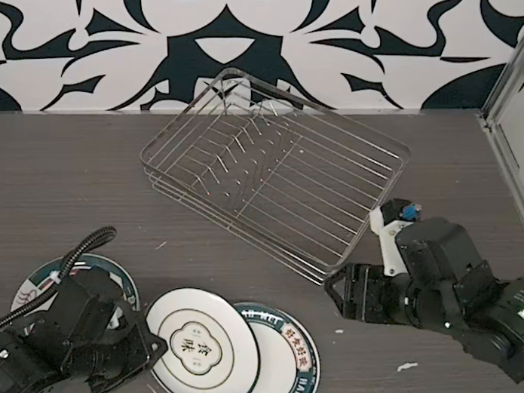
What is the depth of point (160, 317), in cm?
79.3
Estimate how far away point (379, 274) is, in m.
0.660
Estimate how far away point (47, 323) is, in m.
0.588
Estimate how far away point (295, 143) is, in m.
1.139
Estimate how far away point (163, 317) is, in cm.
79.9
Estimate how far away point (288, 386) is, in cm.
82.8
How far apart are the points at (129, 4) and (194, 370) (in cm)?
66.6
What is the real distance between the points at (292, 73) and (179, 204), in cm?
38.6
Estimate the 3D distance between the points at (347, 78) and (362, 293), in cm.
66.9
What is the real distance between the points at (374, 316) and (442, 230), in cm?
15.4
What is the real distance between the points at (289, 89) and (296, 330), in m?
0.553
